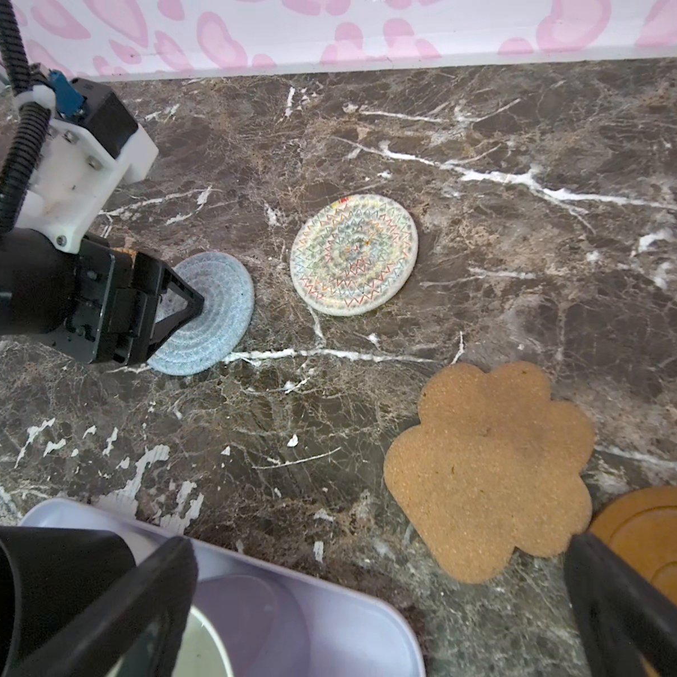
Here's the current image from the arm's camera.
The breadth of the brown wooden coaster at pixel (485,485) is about 11.9 cm.
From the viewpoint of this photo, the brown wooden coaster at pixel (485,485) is 22.8 cm away.
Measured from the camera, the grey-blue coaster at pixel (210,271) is 33.2 cm away.
